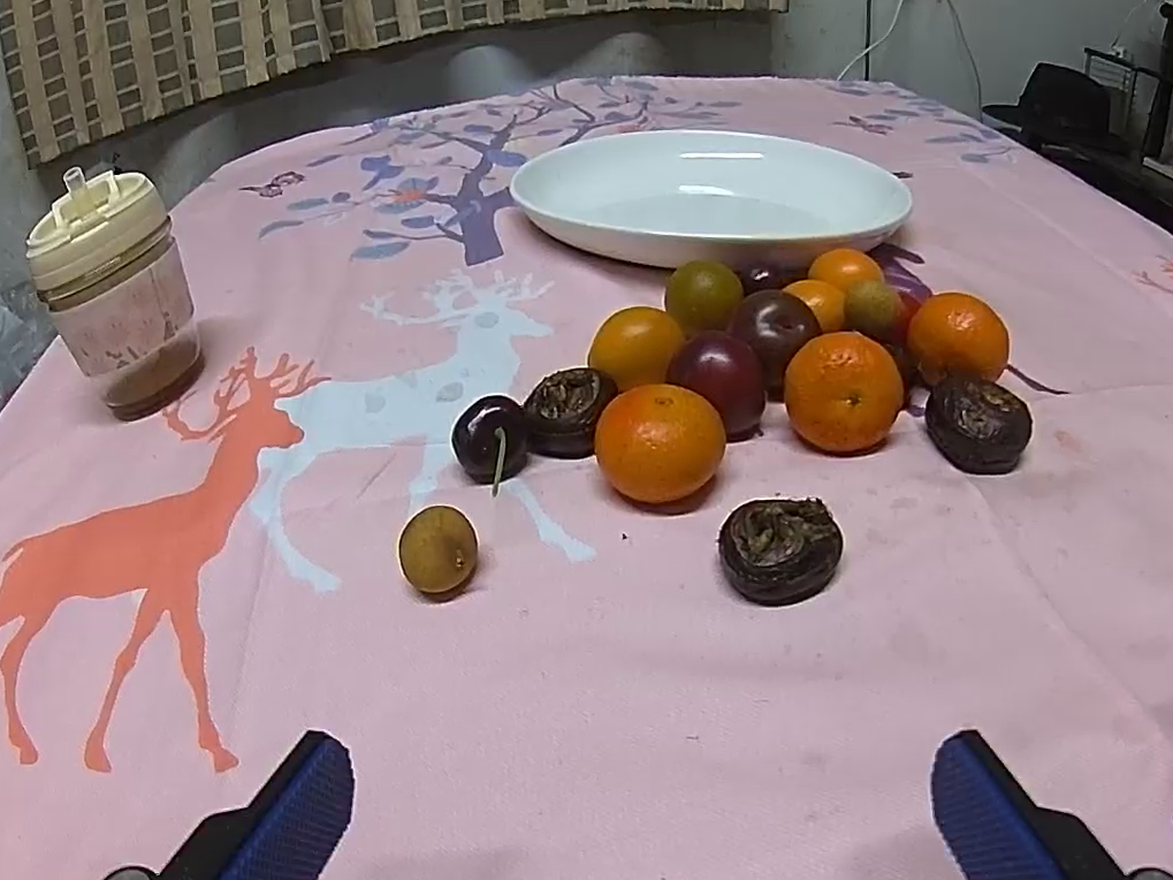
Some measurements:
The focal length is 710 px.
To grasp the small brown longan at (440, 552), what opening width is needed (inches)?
1.0 in.
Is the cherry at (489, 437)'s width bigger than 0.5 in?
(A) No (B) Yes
(B) Yes
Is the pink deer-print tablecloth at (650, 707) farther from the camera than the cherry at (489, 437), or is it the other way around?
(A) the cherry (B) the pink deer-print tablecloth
(A) the cherry
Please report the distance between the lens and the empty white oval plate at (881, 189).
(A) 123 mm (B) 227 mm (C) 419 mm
(C) 419 mm
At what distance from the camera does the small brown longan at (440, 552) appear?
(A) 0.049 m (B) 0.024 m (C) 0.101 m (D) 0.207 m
(D) 0.207 m
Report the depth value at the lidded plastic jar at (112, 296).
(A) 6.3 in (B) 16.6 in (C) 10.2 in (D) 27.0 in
(C) 10.2 in
